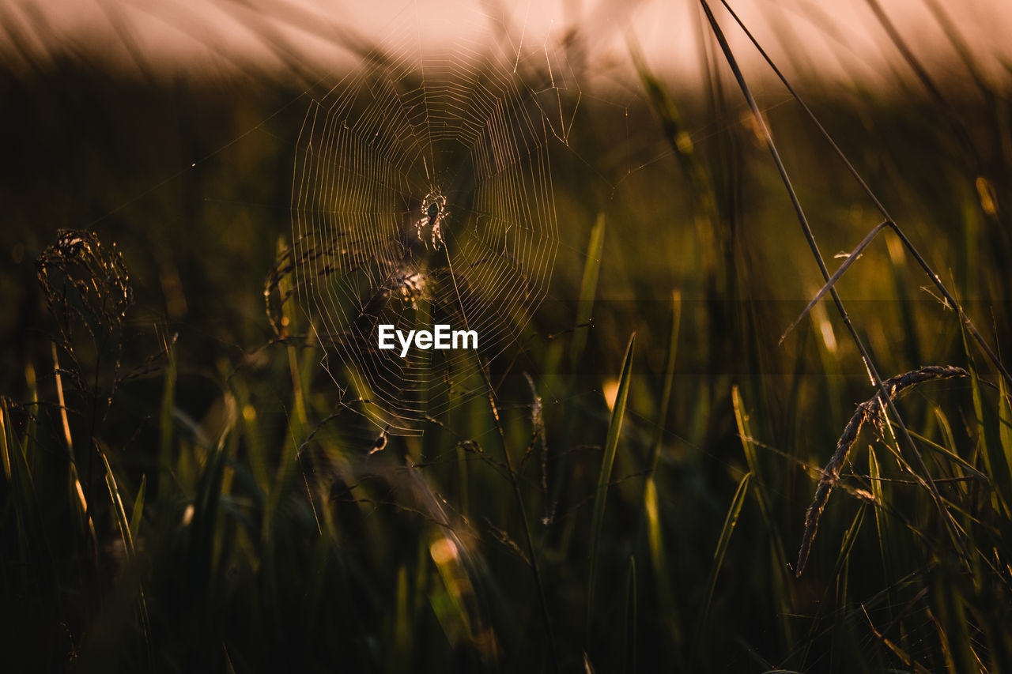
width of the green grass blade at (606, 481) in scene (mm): 7
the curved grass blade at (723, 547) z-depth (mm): 589
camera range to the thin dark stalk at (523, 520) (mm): 497
